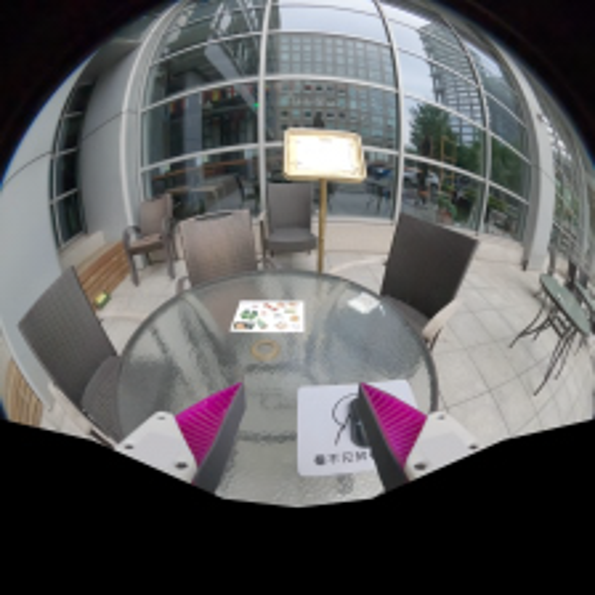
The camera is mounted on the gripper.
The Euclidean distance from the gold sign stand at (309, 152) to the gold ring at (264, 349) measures 101.0 centimeters.
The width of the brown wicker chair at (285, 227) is 55.1 centimeters.
